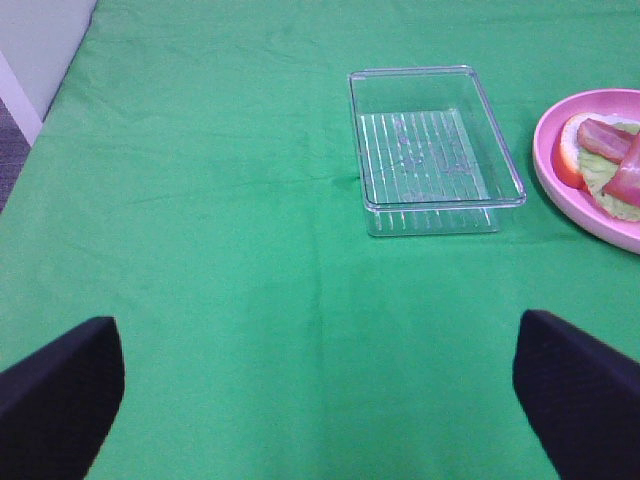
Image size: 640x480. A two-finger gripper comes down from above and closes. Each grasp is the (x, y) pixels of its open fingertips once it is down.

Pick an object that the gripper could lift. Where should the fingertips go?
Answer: [[453, 121], [500, 122]]

